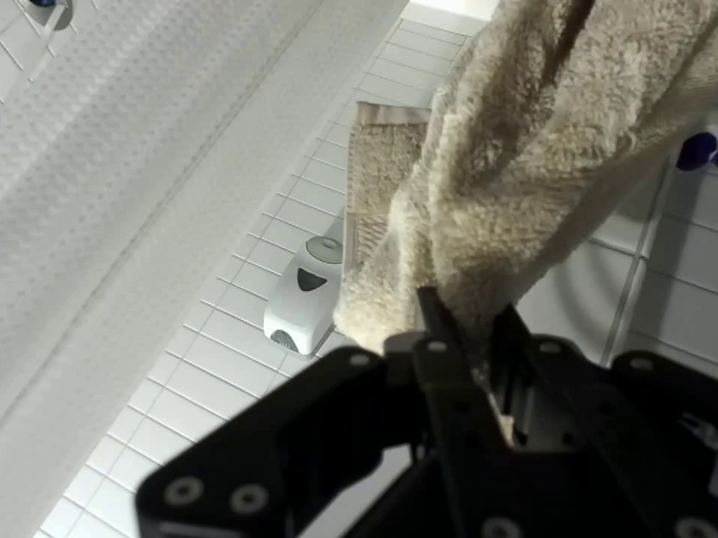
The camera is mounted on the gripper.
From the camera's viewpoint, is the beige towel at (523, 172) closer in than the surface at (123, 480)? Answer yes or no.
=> Yes.
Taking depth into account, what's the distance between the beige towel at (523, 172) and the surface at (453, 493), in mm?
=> Around 86 mm.
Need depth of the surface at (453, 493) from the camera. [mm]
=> Around 74 mm.
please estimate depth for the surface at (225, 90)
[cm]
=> Around 38.2 cm.
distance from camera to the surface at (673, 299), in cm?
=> Around 54.4 cm.
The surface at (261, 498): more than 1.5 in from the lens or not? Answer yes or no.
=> Yes.
